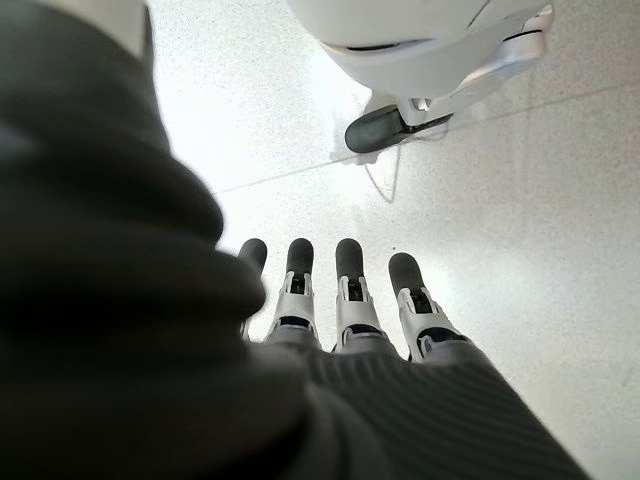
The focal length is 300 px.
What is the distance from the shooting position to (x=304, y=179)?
0.552m

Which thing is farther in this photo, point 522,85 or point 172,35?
point 172,35

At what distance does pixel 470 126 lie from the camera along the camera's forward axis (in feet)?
1.509

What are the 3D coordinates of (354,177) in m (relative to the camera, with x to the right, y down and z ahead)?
(0.105, -0.116, 0.528)

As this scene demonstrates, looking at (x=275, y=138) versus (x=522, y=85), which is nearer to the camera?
(x=522, y=85)

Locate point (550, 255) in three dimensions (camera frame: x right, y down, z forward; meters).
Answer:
(0.410, 0.021, 0.477)

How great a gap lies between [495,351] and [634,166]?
0.353 meters

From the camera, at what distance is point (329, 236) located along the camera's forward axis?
0.565 m

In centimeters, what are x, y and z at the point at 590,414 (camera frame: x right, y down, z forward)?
(53.2, 31.0, 51.9)

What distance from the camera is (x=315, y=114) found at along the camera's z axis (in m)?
0.526

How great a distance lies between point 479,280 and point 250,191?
0.443 metres

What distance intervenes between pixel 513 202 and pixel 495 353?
272mm

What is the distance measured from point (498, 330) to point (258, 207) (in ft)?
1.609

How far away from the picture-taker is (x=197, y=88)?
556mm

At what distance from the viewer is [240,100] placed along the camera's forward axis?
552 mm

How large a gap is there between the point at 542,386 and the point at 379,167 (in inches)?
19.37

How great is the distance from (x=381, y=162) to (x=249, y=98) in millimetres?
268

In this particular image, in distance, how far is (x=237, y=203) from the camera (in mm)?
592

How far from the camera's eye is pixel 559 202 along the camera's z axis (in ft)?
1.489

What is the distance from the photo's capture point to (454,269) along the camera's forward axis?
51.8 centimetres

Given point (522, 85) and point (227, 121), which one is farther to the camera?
point (227, 121)
